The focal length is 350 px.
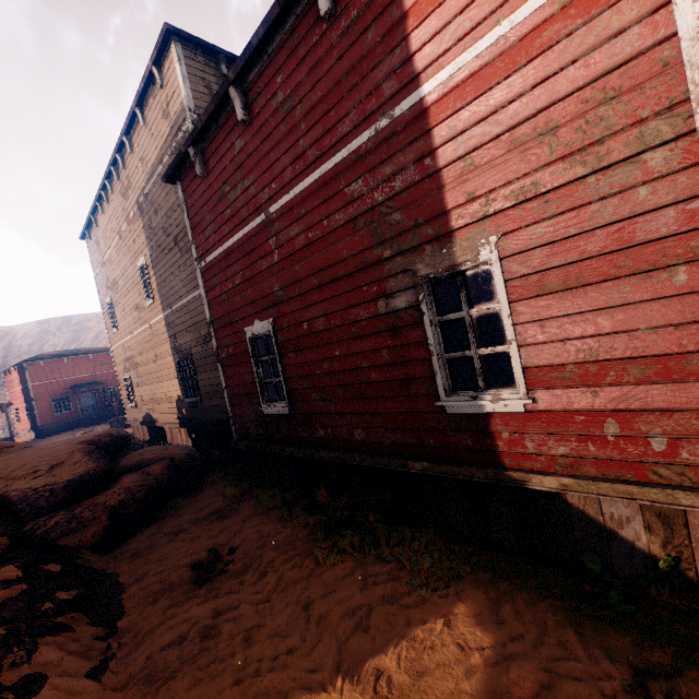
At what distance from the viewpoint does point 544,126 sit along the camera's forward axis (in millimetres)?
2939

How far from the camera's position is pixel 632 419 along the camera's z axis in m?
2.85

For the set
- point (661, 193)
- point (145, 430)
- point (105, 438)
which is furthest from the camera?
point (145, 430)

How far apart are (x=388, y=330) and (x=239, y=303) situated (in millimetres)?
3644

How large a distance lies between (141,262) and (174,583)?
11.9 metres

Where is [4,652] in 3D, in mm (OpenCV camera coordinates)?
(-3102, 2729, 3146)

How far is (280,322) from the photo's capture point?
6.04 m

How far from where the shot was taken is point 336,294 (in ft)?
16.2

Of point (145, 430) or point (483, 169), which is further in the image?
point (145, 430)

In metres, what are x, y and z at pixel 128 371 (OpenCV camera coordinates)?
(-10.88, 1.10, 17.19)

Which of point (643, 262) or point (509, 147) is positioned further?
point (509, 147)

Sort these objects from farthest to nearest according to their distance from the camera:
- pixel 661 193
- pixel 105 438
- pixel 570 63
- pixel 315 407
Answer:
pixel 105 438
pixel 315 407
pixel 570 63
pixel 661 193

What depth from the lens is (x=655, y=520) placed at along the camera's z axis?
9.64ft

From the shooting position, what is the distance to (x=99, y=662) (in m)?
3.41

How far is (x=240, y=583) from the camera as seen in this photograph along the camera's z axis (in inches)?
172

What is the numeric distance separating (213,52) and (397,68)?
28.6 ft

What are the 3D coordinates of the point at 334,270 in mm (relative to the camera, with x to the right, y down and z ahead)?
(-207, -1113, 4914)

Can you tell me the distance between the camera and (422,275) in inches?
154

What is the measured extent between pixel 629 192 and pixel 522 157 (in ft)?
2.92

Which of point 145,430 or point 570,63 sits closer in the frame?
point 570,63

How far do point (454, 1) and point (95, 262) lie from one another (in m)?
20.5

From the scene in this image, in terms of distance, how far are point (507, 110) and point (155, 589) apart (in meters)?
6.81

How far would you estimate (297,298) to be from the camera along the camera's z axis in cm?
560
